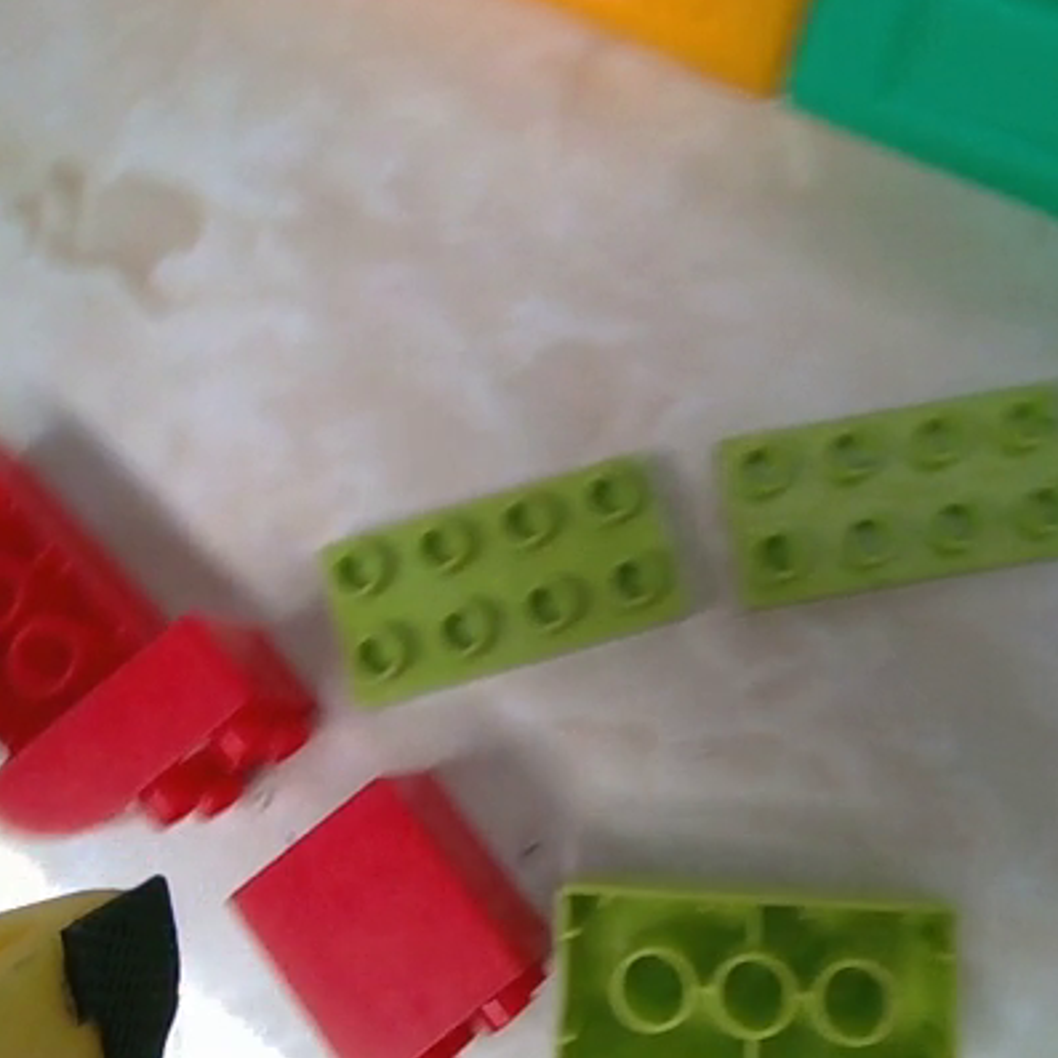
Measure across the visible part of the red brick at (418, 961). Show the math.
True size: about 4.1 cm
Endpoints: (316, 827), (474, 1035)
Apparent size = sqrt((474 - 316)^2 + (1035 - 827)^2) = 261 px
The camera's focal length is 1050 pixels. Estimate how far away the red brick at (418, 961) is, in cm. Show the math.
Distance from the camera = focal length * true size / apparent size = 1050 * 4.1 / 261 = 16.5 cm
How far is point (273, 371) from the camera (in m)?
0.215
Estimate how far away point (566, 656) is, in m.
0.200
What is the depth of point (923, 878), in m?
0.187
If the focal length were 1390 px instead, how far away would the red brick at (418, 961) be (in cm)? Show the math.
Distance from the camera = focal length * true size / apparent size = 1390 * 4.1 / 261 = 21.8 cm
